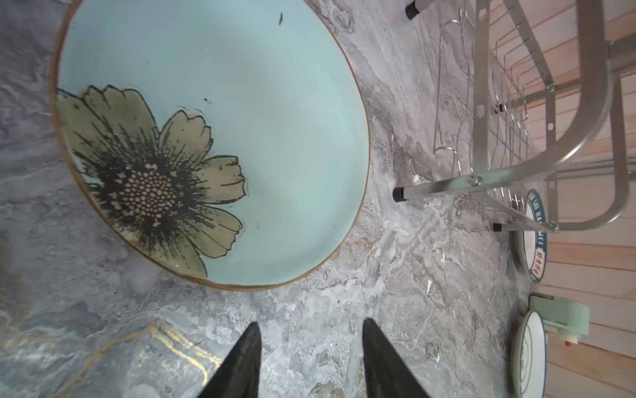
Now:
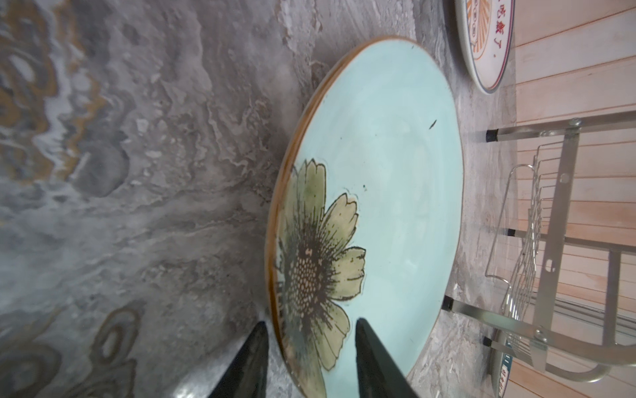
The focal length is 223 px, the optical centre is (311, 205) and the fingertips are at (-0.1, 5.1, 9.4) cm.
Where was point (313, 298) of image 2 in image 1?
[175, 203]
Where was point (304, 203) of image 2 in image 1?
[119, 125]
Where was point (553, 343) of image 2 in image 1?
[486, 182]
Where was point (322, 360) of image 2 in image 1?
[203, 250]
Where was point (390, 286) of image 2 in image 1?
[289, 183]
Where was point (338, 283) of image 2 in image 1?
[208, 189]
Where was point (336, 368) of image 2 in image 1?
[228, 257]
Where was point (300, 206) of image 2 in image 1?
[113, 127]
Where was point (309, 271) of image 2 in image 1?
[159, 182]
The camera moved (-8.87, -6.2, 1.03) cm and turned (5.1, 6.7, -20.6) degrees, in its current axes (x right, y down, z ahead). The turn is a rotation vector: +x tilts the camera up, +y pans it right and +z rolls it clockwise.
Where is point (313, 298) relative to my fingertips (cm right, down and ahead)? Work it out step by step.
In image 1: (175, 203)
Lens distortion: small
Without the rotation = (175, 203) rotated by (-5.1, -6.7, 20.6) degrees = (145, 167)
Shift in x = 145 - 313 = -168 px
Pixels from centre = 145 - 311 = -166 px
Depth = (focal length · move right - pixels from centre · move ahead) / shift = (223 · (-8.87) - (-166) · 1.03) / (-168) = (-1978.01 - (-170.98)) / (-168) = -1807.03 / (-168) = 10.8 cm
Right of the camera ≈ 0.1 cm
Down from the camera ≈ 4.2 cm
Offset = (right, down, depth) - fingertips = (0.1, 4.2, 10.8) - (-0.1, 5.1, 9.4) = (0.2, -0.9, 1.4) cm
Between the fingers? no
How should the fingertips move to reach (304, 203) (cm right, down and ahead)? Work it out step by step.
In image 1: (119, 125)
Lens distortion: small
Without the rotation = (119, 125) rotated by (-5.1, -6.7, 20.6) degrees = (120, 69)
Shift in x = 120 - 304 = -184 px
Pixels from centre = 120 - 311 = -191 px
Depth = (focal length · move right - pixels from centre · move ahead) / shift = (223 · (-8.87) - (-191) · 1.03) / (-184) = (-1978.01 - (-196.73)) / (-184) = -1781.28 / (-184) = 9.7 cm
Right of the camera = (x - centre x) · depth / focal length = (304 - 311) · 9.7 / 223 = -0.3 cm
Down from the camera = (y - centre y) · depth / focal length = (203 - 205) · 9.7 / 223 = -0.1 cm
Offset = (right, down, depth) - fingertips = (-0.3, -0.1, 9.7) - (-0.1, 5.1, 9.4) = (-0.2, -5.2, 0.3) cm
Between the fingers? no
